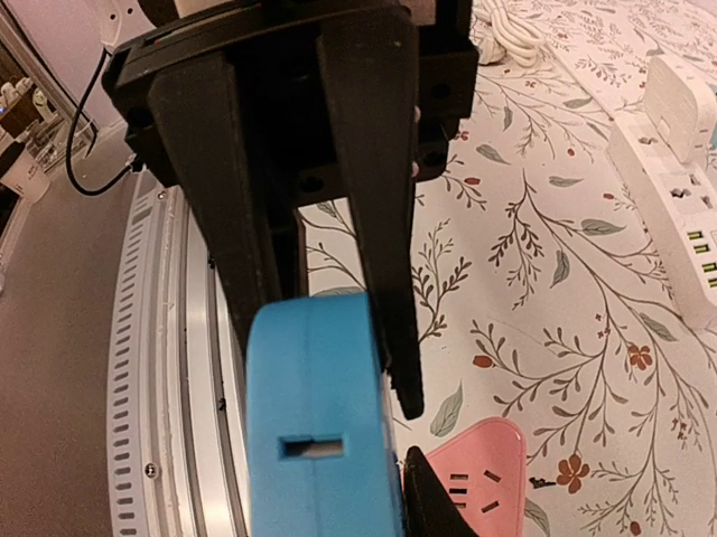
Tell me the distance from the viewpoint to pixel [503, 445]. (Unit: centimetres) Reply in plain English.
The range from the camera to pixel [503, 445] is 14.4 centimetres.
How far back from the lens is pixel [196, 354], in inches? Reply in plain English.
The range from the camera to pixel [196, 354] is 9.8 inches.
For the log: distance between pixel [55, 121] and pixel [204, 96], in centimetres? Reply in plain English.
The segment joining pixel [55, 121] and pixel [204, 96] has a length of 119.0 centimetres.
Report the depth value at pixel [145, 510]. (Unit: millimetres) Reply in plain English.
Measured from the camera, pixel [145, 510] is 191 millimetres away.
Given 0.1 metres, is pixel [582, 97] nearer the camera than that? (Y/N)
N
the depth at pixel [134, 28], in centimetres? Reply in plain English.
Looking through the camera, pixel [134, 28] is about 28.0 centimetres away.
